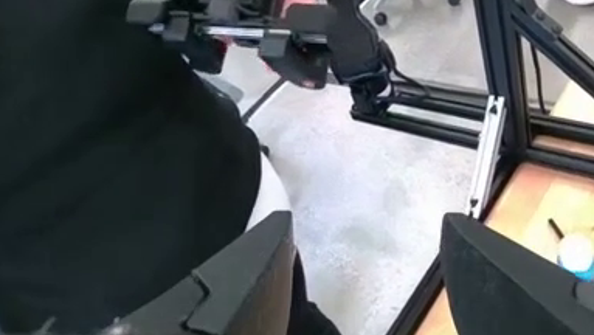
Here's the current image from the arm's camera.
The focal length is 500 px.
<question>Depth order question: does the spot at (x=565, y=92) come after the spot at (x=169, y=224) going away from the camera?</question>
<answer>yep</answer>
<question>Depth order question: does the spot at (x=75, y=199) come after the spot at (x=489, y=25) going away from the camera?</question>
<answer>nope</answer>
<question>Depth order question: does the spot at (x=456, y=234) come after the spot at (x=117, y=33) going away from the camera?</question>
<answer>nope</answer>
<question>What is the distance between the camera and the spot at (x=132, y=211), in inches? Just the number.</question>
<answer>19.2</answer>
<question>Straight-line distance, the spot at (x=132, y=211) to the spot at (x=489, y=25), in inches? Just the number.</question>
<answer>16.4</answer>
